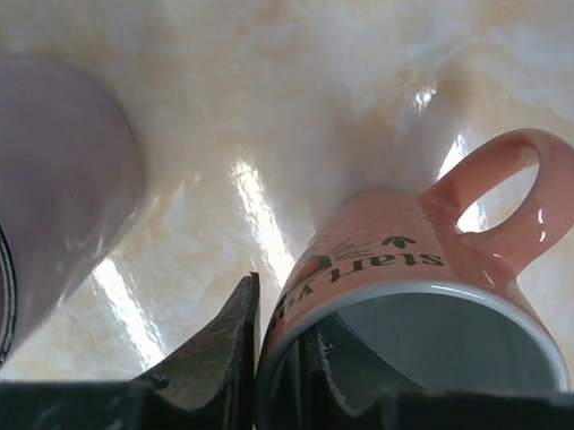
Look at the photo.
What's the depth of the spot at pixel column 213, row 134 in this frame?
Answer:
around 180mm
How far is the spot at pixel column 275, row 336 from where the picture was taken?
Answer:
around 104mm
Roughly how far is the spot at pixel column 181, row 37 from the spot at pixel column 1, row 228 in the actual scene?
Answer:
around 93mm
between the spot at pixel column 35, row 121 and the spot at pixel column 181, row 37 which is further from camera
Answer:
the spot at pixel column 181, row 37
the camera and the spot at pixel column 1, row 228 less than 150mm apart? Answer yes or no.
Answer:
yes
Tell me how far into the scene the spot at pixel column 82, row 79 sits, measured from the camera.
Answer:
around 171mm
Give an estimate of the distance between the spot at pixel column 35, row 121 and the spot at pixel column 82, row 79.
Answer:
around 47mm
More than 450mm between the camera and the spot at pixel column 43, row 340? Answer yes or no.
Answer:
no
